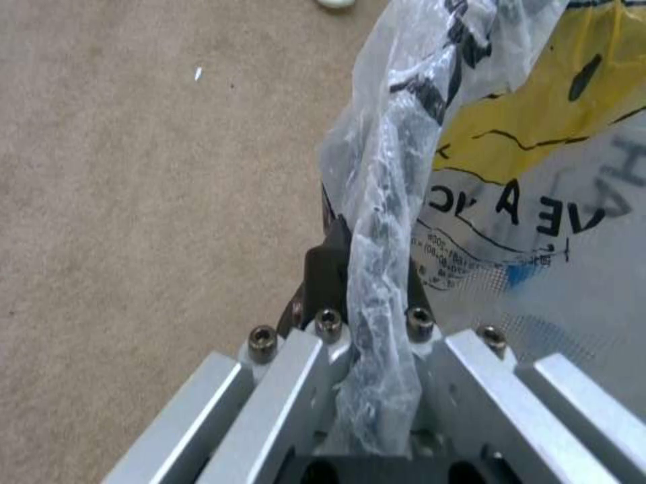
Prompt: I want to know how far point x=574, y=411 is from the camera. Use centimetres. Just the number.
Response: 7.1

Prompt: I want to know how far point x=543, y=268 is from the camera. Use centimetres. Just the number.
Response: 19.9

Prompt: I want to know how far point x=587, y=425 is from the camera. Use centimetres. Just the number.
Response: 6.8

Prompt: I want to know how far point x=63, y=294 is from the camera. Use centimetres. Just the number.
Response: 42.2

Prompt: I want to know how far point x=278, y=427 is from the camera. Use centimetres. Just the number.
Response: 6.7

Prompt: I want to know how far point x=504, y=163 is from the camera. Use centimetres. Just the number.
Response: 17.9

